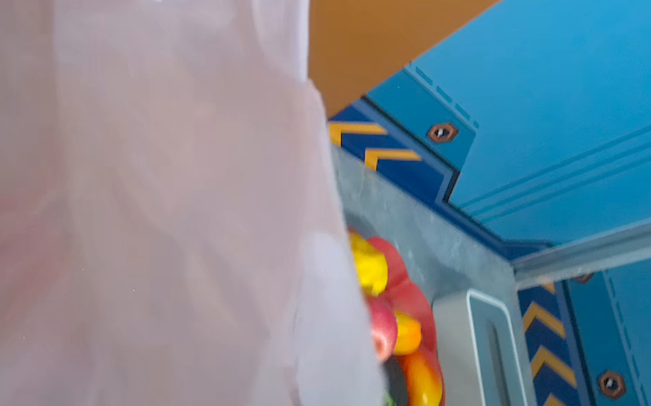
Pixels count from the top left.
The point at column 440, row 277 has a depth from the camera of 757 millimetres.
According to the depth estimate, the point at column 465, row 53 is 562 millimetres from the camera.
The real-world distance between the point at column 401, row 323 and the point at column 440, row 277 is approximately 259 millimetres.
